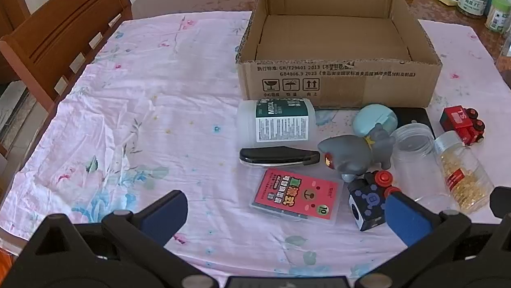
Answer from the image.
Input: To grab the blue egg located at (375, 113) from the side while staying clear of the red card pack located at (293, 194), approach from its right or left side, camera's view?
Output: right
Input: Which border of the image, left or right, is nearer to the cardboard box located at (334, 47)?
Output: right
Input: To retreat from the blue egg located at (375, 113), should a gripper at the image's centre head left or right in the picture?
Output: left
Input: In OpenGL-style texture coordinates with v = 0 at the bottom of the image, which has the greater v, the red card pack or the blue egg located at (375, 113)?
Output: the blue egg
